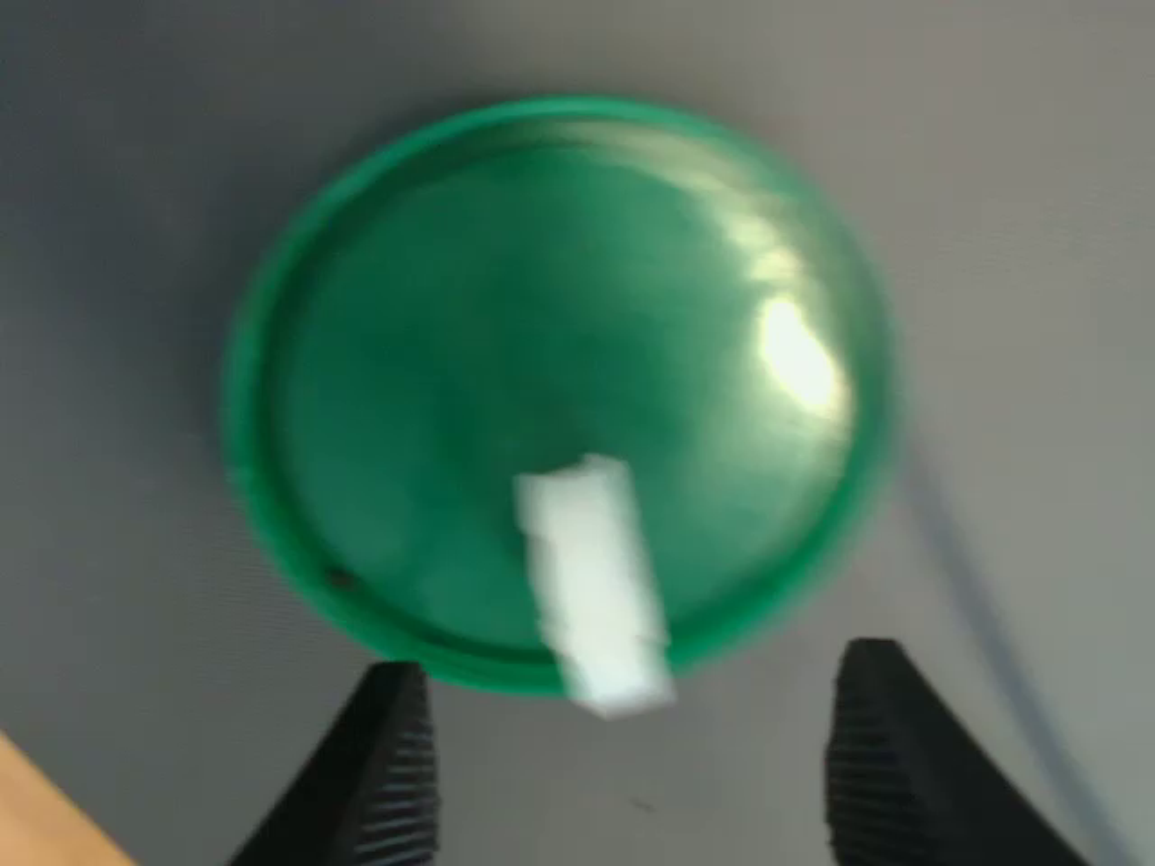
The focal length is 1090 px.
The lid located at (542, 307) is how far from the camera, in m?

The camera is 0.147 metres from the lid located at (542, 307).

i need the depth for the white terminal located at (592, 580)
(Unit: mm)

It's 157 millimetres away.

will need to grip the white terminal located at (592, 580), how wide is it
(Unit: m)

About 0.018 metres across.

